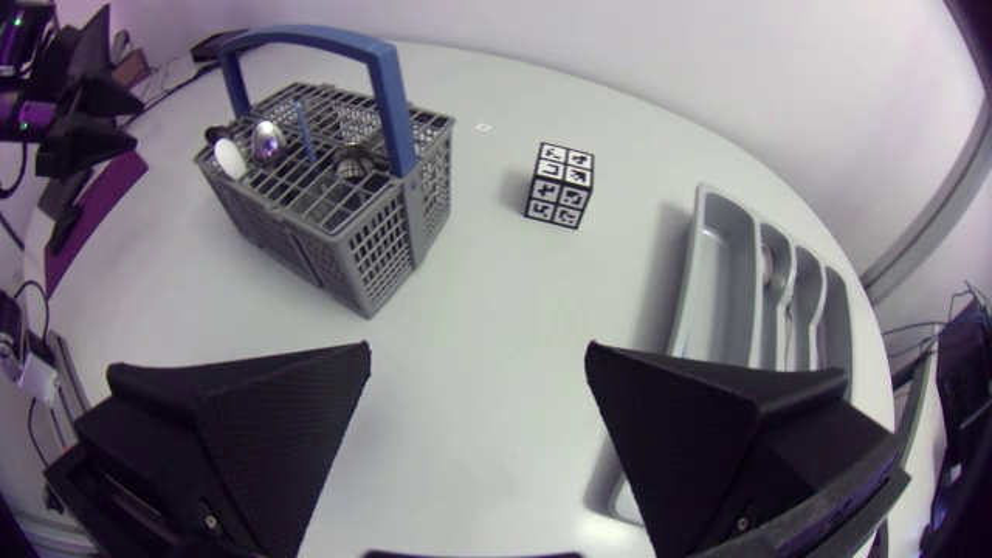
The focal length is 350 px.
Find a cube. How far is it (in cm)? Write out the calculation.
Position in the image: (560, 196)
Endpoints: (532, 179), (591, 193)
Span in the image = √((591 - 532)² + (193 - 179)²) = 61 px
True span ≈ 5.9 cm
Depth = focal length · true span / span in the image = 350 · 5.9 / 61 = 33.9 cm
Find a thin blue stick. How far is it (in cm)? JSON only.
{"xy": [301, 117], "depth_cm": 18.6}
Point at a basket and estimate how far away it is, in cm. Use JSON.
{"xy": [346, 216], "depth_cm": 21.2}
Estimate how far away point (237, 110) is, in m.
0.263
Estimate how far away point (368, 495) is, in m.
0.212
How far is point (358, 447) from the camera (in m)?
0.233
